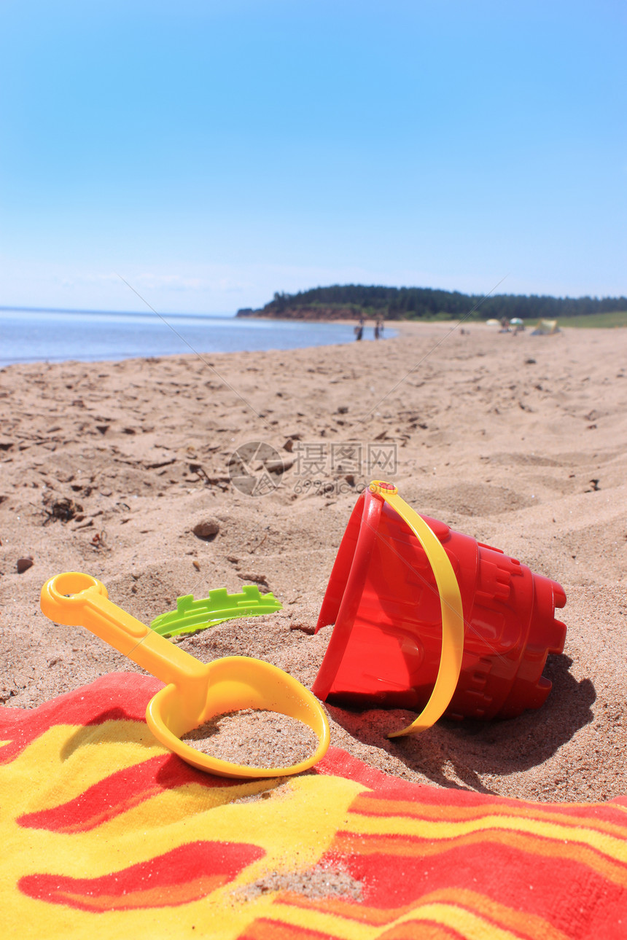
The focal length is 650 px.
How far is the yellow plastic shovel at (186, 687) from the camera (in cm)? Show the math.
Endpoints: (41, 607), (328, 748)
True size ≈ 22.8 cm
Apparent size = sqrt((328 - 41)^2 + (748 - 607)^2) = 320 px
Distance from the camera = focal length * true size / apparent size = 650 * 22.8 / 320 = 46.3 cm
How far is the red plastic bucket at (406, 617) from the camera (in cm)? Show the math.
Endpoints: (329, 582), (562, 652)
True size ≈ 19.3 cm
Apparent size = sqrt((562 - 329)^2 + (652 - 582)^2) = 243 px
Distance from the camera = focal length * true size / apparent size = 650 * 19.3 / 243 = 51.6 cm
